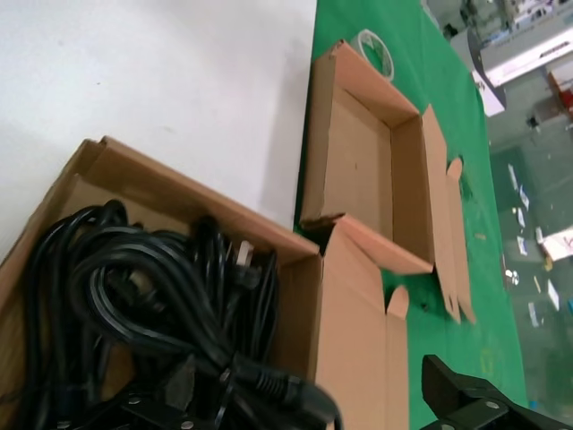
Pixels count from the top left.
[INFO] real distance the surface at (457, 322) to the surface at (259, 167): 0.407 m
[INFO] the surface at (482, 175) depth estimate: 0.787 m
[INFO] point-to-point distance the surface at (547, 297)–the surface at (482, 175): 3.349 m
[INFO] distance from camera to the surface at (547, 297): 3.306 m
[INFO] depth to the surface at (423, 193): 0.476 m
